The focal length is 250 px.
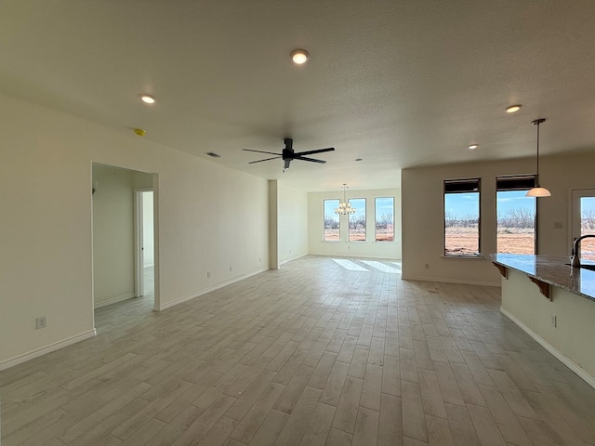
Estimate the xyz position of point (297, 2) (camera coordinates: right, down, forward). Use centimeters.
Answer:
(0, -132, 150)

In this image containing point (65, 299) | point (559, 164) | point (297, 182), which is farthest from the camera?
point (297, 182)

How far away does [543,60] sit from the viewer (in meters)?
2.03

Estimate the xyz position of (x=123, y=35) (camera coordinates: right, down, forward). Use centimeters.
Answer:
(-121, -130, 174)

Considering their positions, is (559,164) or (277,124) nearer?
(277,124)

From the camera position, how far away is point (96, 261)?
4.32m

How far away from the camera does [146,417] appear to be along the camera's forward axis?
6.12 ft

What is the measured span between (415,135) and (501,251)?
3876 mm

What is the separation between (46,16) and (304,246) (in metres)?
9.59

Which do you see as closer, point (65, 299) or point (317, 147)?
point (65, 299)

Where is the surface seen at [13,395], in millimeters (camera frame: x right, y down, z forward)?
(-2402, 1458, 2117)

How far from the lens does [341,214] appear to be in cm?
1014

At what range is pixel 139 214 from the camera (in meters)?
4.95

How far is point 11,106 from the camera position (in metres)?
2.55

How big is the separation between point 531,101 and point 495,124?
0.67m

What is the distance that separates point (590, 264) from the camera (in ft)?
9.60

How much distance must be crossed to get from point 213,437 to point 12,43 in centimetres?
309

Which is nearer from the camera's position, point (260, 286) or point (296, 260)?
point (260, 286)

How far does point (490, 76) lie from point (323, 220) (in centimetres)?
861

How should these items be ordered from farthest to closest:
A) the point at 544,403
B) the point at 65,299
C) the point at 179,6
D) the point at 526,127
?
1. the point at 526,127
2. the point at 65,299
3. the point at 544,403
4. the point at 179,6

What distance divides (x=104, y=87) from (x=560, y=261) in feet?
18.3

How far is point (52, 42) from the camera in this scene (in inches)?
70.5

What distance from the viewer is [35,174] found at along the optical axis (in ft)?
8.94
